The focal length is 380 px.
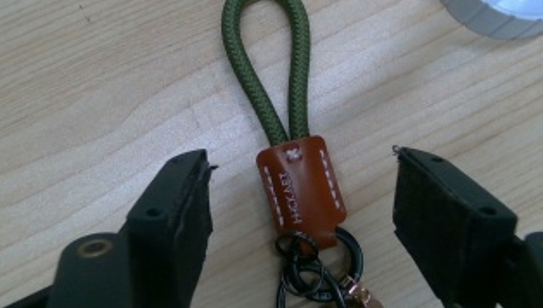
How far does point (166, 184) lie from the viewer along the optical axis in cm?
8.2

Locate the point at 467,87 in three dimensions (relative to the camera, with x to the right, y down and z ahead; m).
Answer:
(0.075, -0.025, 0.144)

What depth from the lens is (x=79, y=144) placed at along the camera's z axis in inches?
5.51

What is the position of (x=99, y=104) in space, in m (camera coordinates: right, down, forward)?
(-0.066, -0.019, 0.141)

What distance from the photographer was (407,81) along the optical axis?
14.4cm

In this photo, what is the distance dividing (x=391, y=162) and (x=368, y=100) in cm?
2.4

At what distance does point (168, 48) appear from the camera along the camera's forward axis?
0.471 feet

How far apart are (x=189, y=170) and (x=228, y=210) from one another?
5.4 centimetres

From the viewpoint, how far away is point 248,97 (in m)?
0.14

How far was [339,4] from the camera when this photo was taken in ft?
0.48

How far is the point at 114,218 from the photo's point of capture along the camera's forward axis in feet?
0.45

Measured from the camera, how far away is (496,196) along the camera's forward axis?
14.1 centimetres

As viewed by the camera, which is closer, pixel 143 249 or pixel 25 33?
pixel 143 249

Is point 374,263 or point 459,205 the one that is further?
point 374,263

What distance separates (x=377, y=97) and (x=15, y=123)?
0.454 feet

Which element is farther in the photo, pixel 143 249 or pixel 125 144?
pixel 125 144

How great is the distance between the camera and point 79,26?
0.14 metres

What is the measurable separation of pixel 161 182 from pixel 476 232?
0.213 ft

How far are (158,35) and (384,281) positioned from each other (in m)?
0.13

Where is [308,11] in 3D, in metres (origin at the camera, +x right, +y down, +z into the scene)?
(0.014, -0.055, 0.146)
